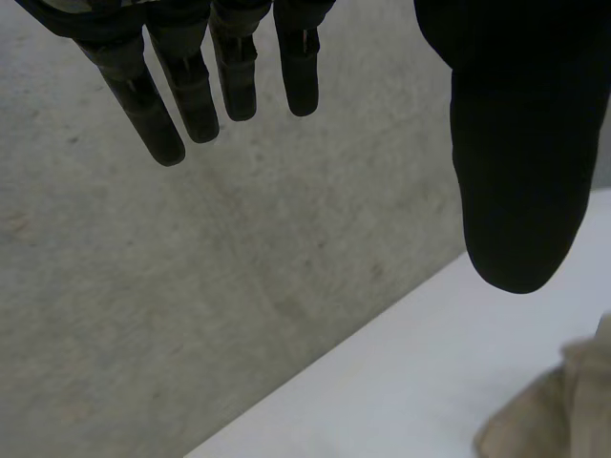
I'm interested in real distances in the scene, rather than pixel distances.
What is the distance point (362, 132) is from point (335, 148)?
7.0 cm

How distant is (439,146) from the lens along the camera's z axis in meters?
0.792

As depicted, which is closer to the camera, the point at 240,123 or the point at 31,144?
the point at 31,144

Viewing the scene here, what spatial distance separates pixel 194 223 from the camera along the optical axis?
597mm

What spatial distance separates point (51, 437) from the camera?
0.501 metres

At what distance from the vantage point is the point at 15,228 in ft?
1.675

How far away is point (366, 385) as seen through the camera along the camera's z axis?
19.05 inches

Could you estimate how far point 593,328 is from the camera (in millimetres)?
372

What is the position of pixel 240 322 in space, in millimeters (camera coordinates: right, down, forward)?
(-108, 147, 607)

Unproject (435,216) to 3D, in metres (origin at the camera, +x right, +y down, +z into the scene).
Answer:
(0.266, -0.033, 0.770)

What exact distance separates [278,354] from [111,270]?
0.292m

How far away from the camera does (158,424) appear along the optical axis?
0.549 metres

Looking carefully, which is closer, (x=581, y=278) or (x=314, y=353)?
(x=581, y=278)

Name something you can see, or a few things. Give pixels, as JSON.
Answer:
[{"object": "shorts", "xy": [554, 411]}]

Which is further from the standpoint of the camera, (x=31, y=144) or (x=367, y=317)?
(x=367, y=317)

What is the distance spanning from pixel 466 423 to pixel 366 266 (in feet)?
1.248

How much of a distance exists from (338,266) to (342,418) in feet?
0.936

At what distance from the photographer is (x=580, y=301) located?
422 millimetres
